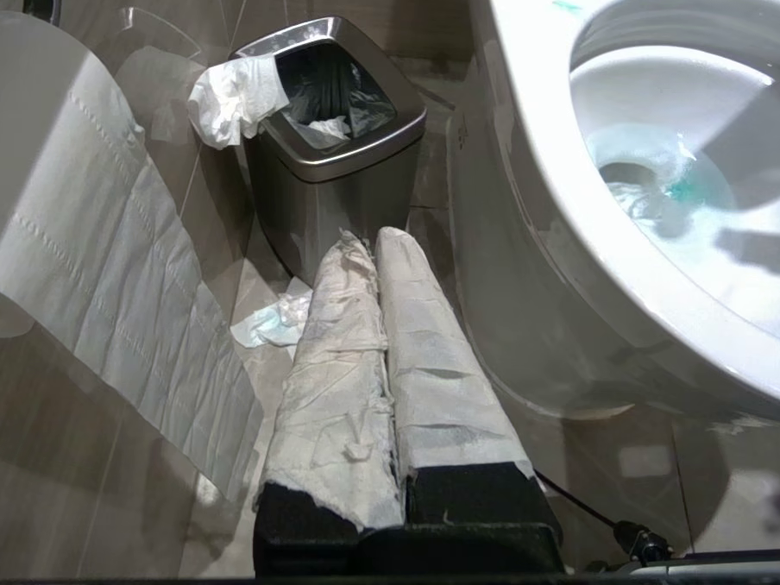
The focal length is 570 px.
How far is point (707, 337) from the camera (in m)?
0.35
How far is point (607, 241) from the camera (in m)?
0.39
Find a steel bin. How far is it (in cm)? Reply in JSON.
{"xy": [330, 179], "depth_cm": 62.0}
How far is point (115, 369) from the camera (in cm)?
24.9
